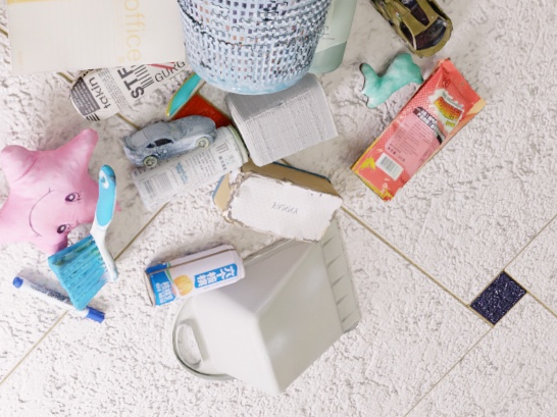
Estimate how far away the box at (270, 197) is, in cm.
128.6
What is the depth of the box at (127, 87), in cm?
113.5
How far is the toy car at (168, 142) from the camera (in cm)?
118.8
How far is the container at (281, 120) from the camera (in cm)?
120.8
